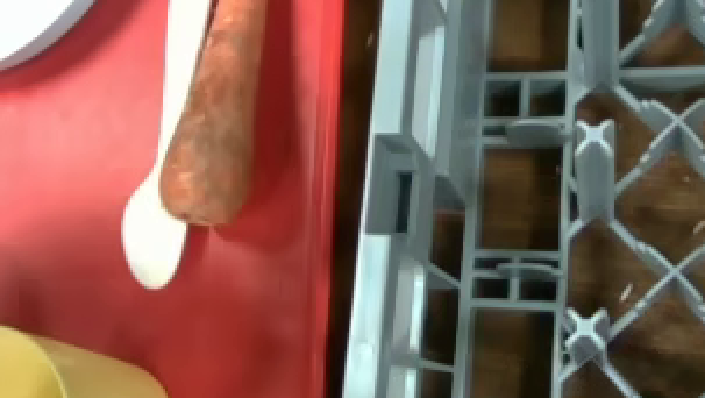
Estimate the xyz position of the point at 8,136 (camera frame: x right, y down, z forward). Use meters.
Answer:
(-0.175, -0.031, 0.394)

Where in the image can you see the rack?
(415, 110)

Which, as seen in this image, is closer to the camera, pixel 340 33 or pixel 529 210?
pixel 529 210

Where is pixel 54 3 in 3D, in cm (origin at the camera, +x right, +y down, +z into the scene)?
(-15.2, -9.9, 39.8)

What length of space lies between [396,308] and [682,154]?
0.133 m

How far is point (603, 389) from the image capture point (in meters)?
0.267

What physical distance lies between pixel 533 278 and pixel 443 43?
0.303 ft

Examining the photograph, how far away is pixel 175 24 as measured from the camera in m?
0.368

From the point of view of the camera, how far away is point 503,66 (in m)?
0.313

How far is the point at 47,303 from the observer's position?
36.0 cm

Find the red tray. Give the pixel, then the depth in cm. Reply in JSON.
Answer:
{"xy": [303, 299], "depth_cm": 31.6}

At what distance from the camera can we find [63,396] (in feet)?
0.812

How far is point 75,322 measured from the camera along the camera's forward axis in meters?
0.352

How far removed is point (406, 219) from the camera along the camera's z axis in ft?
0.735

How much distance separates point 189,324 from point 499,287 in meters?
0.138

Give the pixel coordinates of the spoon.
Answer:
(164, 159)

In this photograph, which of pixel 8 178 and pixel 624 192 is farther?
pixel 8 178

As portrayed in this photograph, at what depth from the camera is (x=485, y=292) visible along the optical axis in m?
0.283

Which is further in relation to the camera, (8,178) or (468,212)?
(8,178)

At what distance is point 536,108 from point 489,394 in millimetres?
112
